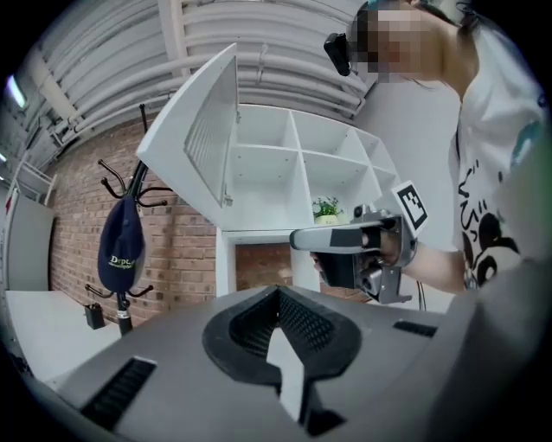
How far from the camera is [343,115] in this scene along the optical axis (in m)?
1.270

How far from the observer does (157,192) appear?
63.4cm

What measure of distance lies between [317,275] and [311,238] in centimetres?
29.4

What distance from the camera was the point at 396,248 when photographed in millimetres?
120

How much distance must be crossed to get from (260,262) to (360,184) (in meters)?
0.690

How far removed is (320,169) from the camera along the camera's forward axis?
0.624 metres

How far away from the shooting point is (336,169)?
2.024 feet

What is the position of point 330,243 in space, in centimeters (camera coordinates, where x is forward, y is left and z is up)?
(13.0, -5.6, -2.3)

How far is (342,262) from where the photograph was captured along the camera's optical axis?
16.7 centimetres

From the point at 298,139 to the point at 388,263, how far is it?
1.844ft

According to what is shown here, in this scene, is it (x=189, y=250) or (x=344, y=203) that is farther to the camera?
(x=344, y=203)

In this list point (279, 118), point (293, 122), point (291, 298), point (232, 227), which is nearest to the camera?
point (291, 298)

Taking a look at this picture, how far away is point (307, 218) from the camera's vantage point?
43.3 cm

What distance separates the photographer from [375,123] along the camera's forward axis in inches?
38.70

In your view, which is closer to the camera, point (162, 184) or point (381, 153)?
point (162, 184)

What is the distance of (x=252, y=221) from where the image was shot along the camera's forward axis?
623mm

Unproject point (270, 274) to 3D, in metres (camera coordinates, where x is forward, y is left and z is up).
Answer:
(0.640, 0.029, -0.275)

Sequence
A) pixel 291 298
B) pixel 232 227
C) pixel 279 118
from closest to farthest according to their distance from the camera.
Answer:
pixel 291 298, pixel 232 227, pixel 279 118

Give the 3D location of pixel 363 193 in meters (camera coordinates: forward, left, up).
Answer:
(0.627, -0.477, 0.151)

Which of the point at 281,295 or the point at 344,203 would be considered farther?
the point at 344,203

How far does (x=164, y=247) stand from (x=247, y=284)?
486 mm

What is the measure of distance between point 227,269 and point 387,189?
3.347 ft

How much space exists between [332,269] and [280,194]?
568 mm
